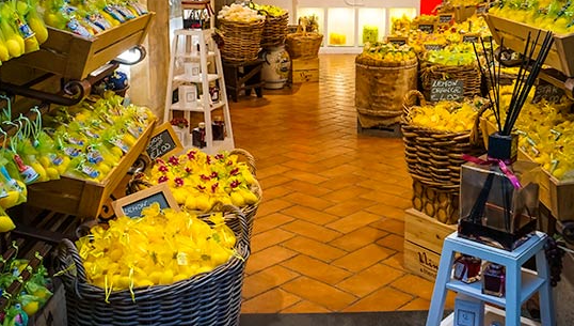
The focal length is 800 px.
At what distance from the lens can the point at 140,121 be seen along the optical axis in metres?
3.75

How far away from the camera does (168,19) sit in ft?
21.0

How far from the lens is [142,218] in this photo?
296 centimetres

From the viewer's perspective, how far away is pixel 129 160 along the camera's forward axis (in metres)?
3.28

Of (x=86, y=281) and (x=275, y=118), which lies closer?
(x=86, y=281)

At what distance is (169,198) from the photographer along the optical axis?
3244mm

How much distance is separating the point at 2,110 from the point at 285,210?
2797 mm

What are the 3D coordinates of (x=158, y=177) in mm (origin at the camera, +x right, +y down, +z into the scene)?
(-580, 67, 3661)

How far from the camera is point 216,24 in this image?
1038 centimetres

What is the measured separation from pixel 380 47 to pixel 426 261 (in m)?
3.35

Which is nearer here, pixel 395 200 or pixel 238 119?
pixel 395 200

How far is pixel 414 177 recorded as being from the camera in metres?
4.05

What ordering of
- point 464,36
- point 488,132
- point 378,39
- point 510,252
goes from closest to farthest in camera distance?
1. point 510,252
2. point 488,132
3. point 464,36
4. point 378,39

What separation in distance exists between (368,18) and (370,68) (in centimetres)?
632

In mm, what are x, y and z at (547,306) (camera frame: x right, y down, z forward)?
(865, 475, 2632)

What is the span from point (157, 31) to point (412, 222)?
297 centimetres

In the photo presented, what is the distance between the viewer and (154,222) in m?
2.91

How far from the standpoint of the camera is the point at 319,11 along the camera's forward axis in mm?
12971

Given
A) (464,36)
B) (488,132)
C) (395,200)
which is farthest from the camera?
(464,36)

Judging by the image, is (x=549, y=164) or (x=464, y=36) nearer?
(x=549, y=164)

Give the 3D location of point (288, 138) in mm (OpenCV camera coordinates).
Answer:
(15, -218, 7114)

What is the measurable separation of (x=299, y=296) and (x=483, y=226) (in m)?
1.54

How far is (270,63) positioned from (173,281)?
7.01 metres
